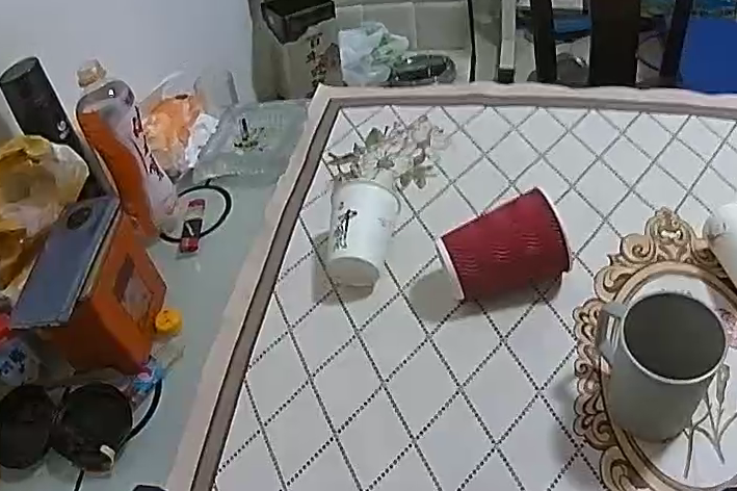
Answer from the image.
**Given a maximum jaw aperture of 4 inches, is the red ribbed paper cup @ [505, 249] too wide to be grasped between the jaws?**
no

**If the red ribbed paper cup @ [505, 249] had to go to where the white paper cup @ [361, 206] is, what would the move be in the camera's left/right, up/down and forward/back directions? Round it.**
5 inches to the left, 2 inches up, 2 inches forward

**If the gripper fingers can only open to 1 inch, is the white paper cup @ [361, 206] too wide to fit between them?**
yes

